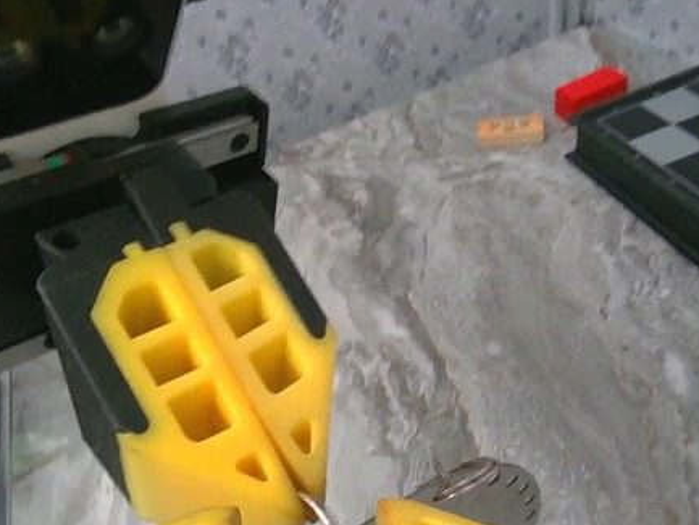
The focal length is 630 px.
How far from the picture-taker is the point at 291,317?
0.135m

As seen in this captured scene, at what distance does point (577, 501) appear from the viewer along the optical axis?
36.4 centimetres

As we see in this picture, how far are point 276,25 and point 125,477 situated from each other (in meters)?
0.636

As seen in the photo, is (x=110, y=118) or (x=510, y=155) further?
(x=510, y=155)

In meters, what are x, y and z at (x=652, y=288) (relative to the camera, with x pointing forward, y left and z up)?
(0.467, -0.217, -0.019)

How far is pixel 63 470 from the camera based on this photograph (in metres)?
0.444

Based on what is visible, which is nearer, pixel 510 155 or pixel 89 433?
pixel 89 433

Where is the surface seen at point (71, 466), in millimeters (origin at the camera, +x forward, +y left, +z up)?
(446, 206, -151)

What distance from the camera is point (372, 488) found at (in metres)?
0.392

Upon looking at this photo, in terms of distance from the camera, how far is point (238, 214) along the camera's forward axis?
0.467 feet

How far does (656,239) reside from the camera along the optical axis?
500 millimetres

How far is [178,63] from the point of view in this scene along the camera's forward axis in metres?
0.664

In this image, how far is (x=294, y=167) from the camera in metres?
0.678

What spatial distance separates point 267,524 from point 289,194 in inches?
21.23

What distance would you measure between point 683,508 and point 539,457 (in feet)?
0.256

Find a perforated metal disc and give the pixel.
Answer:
(486, 498)

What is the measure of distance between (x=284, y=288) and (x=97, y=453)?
0.057 metres

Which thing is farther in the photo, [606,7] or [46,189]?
[606,7]
